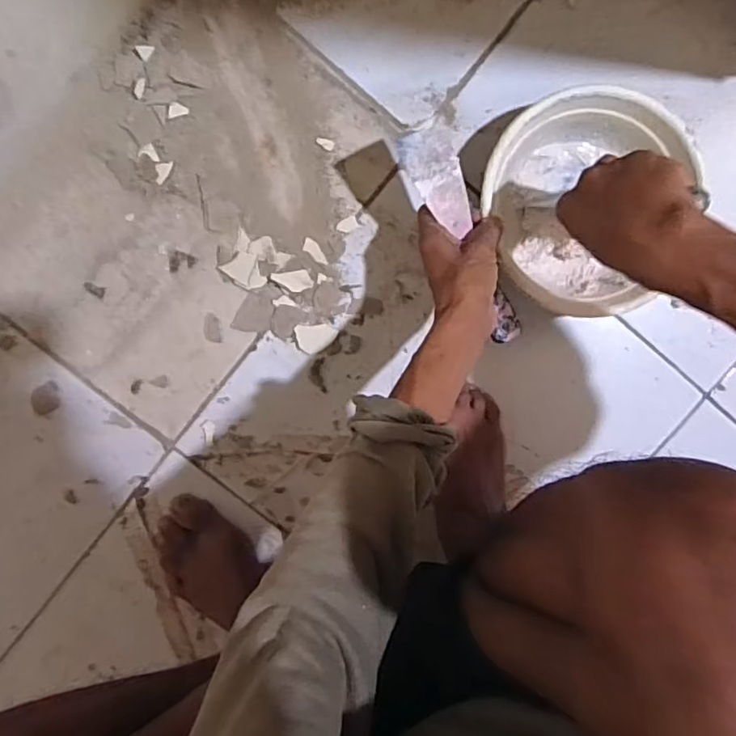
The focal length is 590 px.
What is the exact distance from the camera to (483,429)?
1.934ft

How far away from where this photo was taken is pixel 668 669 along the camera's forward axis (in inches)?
7.06

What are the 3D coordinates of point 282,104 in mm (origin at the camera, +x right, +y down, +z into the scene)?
(-83, -255, 568)

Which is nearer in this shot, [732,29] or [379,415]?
[379,415]

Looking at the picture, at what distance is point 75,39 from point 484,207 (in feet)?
1.24

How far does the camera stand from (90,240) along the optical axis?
0.58 m

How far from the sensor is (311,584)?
0.34m

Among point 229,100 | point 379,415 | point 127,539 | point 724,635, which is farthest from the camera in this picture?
point 127,539

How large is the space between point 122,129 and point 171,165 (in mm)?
55

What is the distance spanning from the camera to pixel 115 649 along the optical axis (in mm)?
643

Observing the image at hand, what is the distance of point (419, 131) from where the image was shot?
0.48 metres

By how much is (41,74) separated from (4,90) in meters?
0.04

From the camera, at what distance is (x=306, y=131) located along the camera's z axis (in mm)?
572

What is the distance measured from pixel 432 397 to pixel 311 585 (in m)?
0.16

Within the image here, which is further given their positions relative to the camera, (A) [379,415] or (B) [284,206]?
(B) [284,206]

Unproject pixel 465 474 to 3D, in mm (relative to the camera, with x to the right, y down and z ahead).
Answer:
(94, 103, 566)

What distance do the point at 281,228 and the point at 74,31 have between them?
23.2 cm

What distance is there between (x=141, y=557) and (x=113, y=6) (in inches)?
21.01

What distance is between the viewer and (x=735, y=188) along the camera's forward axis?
0.60 m

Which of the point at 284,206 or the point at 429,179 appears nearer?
the point at 429,179

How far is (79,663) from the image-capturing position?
0.65 metres

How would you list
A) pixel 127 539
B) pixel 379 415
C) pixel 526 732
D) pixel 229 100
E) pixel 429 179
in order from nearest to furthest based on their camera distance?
pixel 526 732 → pixel 379 415 → pixel 429 179 → pixel 229 100 → pixel 127 539

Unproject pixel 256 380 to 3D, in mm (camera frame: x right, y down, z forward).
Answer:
(-115, 13, 604)
